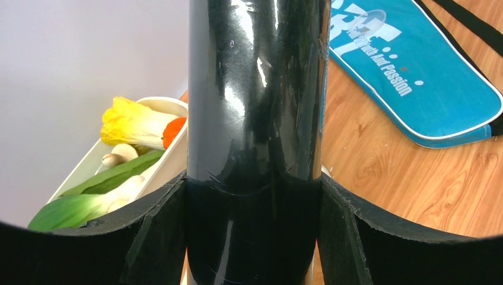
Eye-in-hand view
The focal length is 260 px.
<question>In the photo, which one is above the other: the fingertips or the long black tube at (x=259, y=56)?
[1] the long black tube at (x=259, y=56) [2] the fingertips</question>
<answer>1</answer>
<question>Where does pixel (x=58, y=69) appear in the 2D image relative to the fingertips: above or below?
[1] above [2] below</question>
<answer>1</answer>
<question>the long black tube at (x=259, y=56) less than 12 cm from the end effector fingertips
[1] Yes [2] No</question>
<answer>1</answer>
